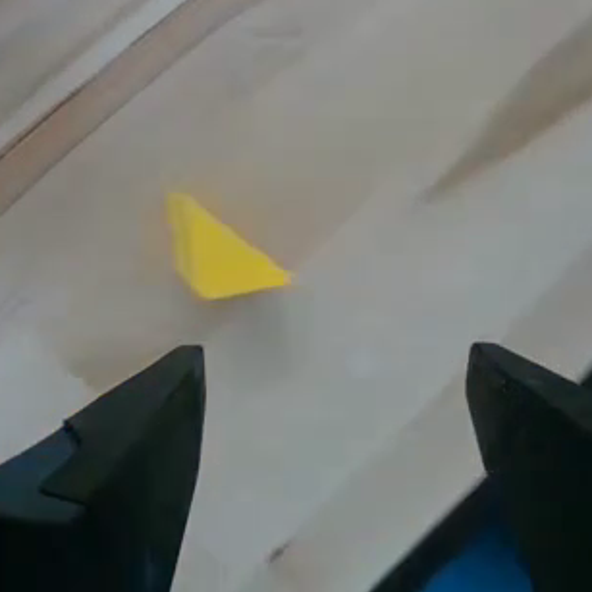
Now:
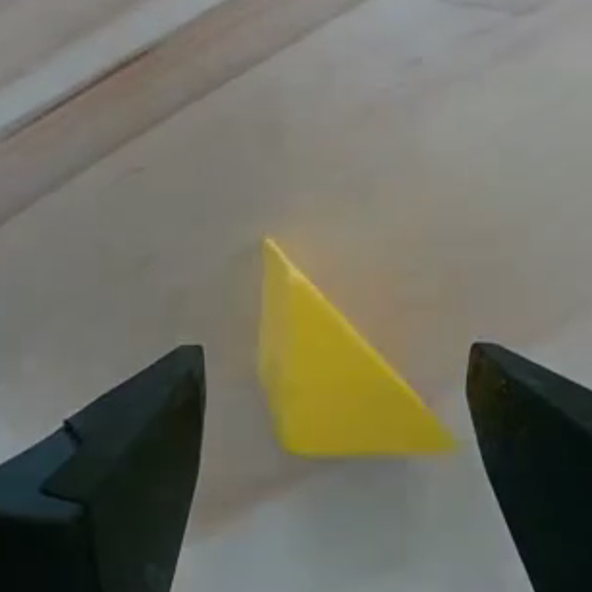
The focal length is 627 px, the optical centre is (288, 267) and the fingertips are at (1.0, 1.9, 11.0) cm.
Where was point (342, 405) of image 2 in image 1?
[230, 271]
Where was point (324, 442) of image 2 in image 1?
[223, 292]
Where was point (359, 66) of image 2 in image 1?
[205, 81]
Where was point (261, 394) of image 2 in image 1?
[180, 279]
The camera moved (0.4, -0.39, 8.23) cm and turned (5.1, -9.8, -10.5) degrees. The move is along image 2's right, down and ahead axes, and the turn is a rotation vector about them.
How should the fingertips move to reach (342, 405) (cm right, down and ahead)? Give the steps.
In image 1: (230, 271)
Lens distortion: small
Without the rotation = (230, 271) rotated by (-5.1, 9.8, 10.5) degrees = (332, 326)
Shift in y = 326 − 405 = -79 px
Pixels from centre = 326 − 267 = 59 px
Depth = (focal length × move down − pixels from centre × move ahead) ÷ shift = (627 × (-0.39) − 59 × 8.23) ÷ (-79) = (-244.53 − 485.57) ÷ (-79) = -730.1 ÷ (-79) = 9.2 cm
Right of the camera = (x − centre x) × depth ÷ focal length = (342 − 288) × 9.2 ÷ 627 = 0.8 cm
Down from the camera = (y − centre y) × depth ÷ focal length = (405 − 267) × 9.2 ÷ 627 = 2.0 cm
From the fingertips = (right, down, depth) − fingertips = (0.8, 2.0, 9.2) − (1.0, 1.9, 11.0) = (-0.2, 0.1, -1.8) cm
Would closing now pinch that exact spot? yes
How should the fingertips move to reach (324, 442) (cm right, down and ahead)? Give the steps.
In image 1: (223, 292)
Lens distortion: small
Without the rotation = (223, 292) rotated by (-5.1, 9.8, 10.5) degrees = (321, 345)
Shift in y = 345 − 442 = -97 px
Pixels from centre = 345 − 267 = 78 px
Depth = (focal length × move down − pixels from centre × move ahead) ÷ shift = (627 × (-0.39) − 78 × 8.23) ÷ (-97) = (-244.53 − 641.94) ÷ (-97) = -886.47 ÷ (-97) = 9.1 cm
Right of the camera = (x − centre x) × depth ÷ focal length = (324 − 288) × 9.1 ÷ 627 = 0.5 cm
Down from the camera = (y − centre y) × depth ÷ focal length = (442 − 267) × 9.1 ÷ 627 = 2.5 cm
From the fingertips = (right, down, depth) − fingertips = (0.5, 2.5, 9.1) − (1.0, 1.9, 11.0) = (-0.5, 0.6, -1.9) cm
Would closing now pinch that exact spot? yes
